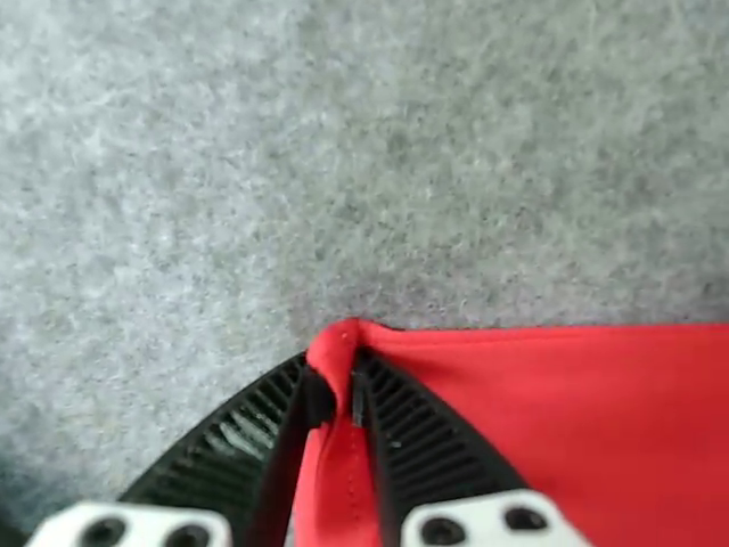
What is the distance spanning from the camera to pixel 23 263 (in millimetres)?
112

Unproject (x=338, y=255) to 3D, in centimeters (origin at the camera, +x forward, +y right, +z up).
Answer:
(10.5, -0.3, 0.3)

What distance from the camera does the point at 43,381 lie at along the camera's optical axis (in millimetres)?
120

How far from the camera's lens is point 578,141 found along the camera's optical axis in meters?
0.096

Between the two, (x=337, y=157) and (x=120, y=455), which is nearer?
(x=337, y=157)

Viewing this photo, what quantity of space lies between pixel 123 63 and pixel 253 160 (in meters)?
0.030

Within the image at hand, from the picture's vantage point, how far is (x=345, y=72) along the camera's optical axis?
3.79 inches

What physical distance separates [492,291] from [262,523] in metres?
0.060

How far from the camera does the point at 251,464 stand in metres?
0.089

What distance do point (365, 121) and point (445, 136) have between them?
15 millimetres

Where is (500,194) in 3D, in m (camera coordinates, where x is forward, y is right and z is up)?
(0.100, 0.028, 0.014)

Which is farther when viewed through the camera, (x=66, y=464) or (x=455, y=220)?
(x=66, y=464)

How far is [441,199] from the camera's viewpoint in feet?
0.331

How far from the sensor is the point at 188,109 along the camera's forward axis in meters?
0.101

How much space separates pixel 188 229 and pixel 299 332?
0.031 m

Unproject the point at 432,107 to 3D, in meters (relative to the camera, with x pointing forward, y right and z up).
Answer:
(0.097, 0.015, 0.030)

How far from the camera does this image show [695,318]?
10.3 cm

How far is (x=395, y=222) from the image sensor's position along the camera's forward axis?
10.3 centimetres

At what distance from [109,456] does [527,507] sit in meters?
0.096
